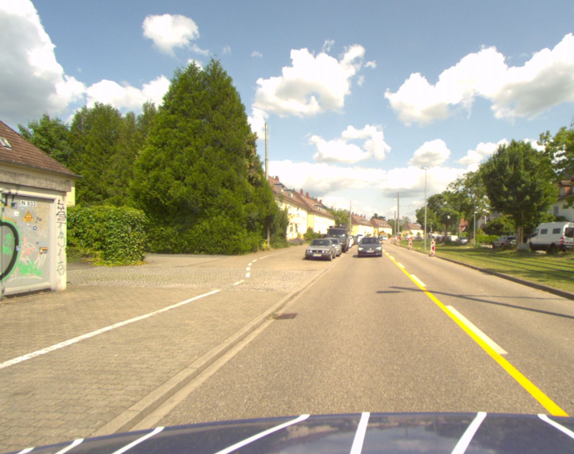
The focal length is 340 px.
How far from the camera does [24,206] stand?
9.07m

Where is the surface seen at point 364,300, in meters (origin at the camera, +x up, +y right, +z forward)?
(-1.91, 2.05, 8.65)

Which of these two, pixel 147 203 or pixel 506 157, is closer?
pixel 147 203

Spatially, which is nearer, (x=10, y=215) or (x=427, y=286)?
(x=10, y=215)

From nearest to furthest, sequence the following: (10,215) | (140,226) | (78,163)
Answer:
1. (10,215)
2. (140,226)
3. (78,163)

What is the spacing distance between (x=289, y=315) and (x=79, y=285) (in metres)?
7.70

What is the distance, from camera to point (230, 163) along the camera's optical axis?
25112 mm

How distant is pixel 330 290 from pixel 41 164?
31103 millimetres

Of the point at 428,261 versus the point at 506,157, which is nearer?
the point at 428,261

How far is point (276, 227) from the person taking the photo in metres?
32.4

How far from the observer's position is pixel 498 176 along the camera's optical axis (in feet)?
105

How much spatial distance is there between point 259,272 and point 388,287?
6860 millimetres

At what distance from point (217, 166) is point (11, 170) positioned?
16190 millimetres

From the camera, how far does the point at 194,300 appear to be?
9430mm

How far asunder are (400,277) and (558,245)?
19672mm

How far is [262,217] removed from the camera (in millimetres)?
26334

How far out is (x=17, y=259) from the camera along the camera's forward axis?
350 inches

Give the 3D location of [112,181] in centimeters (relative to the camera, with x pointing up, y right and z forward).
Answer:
(445, -1692, 4034)

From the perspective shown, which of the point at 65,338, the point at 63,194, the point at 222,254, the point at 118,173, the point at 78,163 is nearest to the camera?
the point at 65,338

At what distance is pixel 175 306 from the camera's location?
28.3 ft

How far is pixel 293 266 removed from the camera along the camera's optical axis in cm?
1867

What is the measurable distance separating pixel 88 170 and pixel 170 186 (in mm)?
21821

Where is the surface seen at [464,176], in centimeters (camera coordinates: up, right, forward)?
(740, 2598, 4608)
